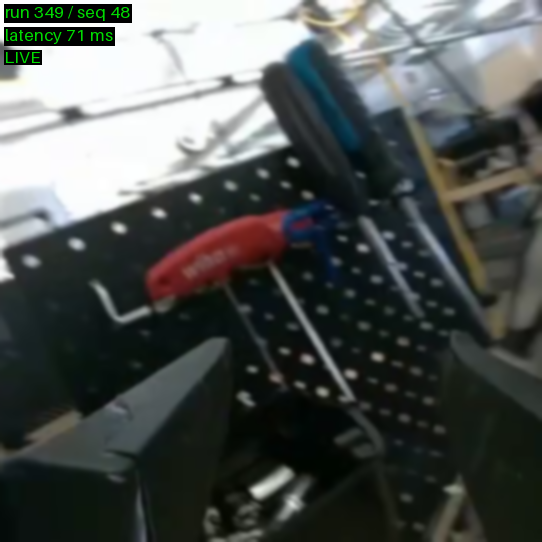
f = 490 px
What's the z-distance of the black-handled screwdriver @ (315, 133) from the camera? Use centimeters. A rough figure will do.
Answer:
approximately 33 cm
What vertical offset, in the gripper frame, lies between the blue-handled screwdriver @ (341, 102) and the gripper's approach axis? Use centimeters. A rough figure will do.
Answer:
up by 5 cm
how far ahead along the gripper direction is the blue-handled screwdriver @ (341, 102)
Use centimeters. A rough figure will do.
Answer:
approximately 26 cm
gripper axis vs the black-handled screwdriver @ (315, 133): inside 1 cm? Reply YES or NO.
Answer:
NO
